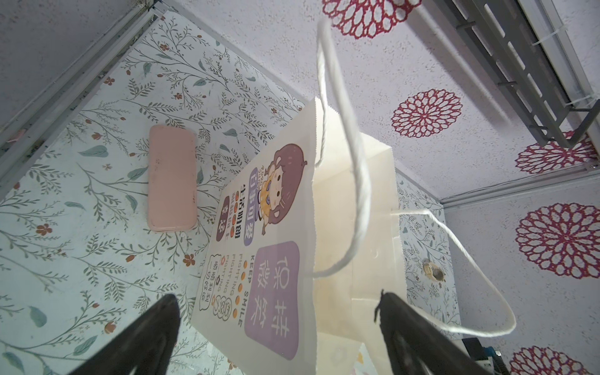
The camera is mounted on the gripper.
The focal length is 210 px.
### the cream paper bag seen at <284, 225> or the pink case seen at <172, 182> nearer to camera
The cream paper bag.

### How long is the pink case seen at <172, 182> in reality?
It's 162 mm long.

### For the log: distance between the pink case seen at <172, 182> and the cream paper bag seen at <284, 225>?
Close to 237 mm.

